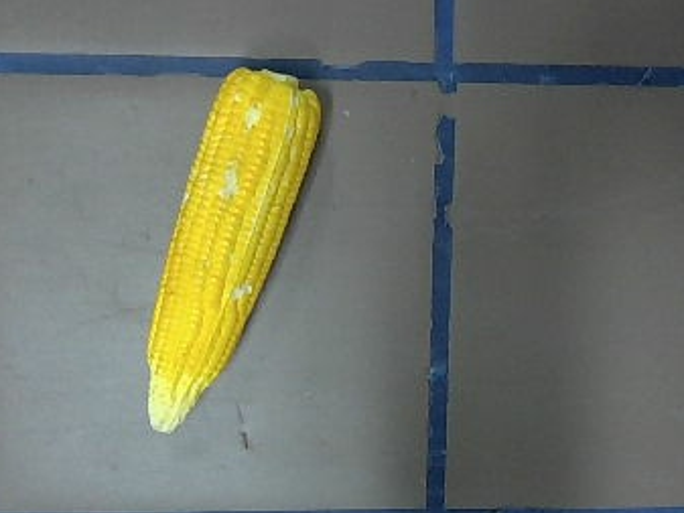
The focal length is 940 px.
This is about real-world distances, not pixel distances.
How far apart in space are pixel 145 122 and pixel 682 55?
278 mm

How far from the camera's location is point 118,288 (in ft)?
1.610

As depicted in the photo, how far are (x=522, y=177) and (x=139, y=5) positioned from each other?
0.694ft

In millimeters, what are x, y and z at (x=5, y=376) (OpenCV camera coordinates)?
(-174, 62, 495)

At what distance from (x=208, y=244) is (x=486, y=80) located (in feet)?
0.538

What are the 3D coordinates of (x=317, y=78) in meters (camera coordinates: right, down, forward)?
(-0.012, -0.090, 0.478)

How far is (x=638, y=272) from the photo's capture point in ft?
1.618

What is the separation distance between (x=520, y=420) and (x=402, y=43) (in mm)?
209

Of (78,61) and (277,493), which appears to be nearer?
(78,61)

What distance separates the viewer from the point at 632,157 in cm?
48.5

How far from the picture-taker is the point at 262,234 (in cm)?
45.2

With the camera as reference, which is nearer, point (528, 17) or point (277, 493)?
point (528, 17)

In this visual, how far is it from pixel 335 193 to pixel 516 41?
0.120 metres

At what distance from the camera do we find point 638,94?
481 mm

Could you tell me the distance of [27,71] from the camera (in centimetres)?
47.5

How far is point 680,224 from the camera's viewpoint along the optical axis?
0.490 m

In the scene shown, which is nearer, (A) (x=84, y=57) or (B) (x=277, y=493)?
(A) (x=84, y=57)

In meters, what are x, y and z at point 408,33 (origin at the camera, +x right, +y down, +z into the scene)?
(0.034, -0.113, 0.475)

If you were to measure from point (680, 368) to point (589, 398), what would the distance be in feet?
0.172

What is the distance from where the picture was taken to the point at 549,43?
1.565 ft

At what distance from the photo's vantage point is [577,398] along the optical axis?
501 millimetres
